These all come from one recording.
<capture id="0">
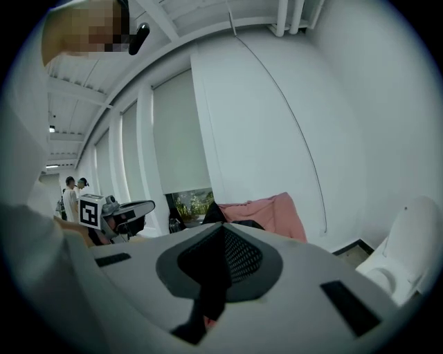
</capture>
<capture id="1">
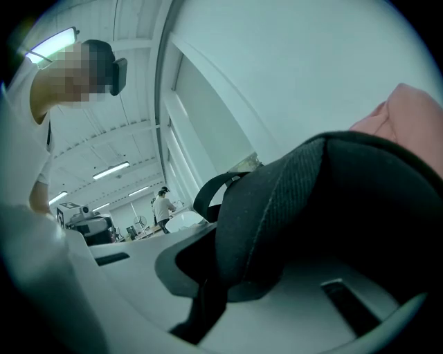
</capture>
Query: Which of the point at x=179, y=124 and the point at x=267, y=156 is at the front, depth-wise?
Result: point at x=267, y=156
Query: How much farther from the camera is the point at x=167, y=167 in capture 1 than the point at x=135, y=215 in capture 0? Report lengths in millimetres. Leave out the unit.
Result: 3729
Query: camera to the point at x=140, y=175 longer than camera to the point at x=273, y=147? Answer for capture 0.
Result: Yes
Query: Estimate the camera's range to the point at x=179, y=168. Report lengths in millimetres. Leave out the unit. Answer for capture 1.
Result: 2039
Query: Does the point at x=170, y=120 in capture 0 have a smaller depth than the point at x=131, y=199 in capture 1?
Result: Yes
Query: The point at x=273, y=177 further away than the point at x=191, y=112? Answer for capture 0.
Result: No
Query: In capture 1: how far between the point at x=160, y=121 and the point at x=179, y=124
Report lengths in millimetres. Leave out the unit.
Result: 1209
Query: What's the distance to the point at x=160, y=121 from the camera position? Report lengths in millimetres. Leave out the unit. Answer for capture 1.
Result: 1958
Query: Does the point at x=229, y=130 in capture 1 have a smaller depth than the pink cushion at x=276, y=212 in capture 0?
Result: No
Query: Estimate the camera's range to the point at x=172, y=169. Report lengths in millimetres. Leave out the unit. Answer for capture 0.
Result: 1174
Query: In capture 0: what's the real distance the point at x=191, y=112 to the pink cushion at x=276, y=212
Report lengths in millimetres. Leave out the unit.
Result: 1273
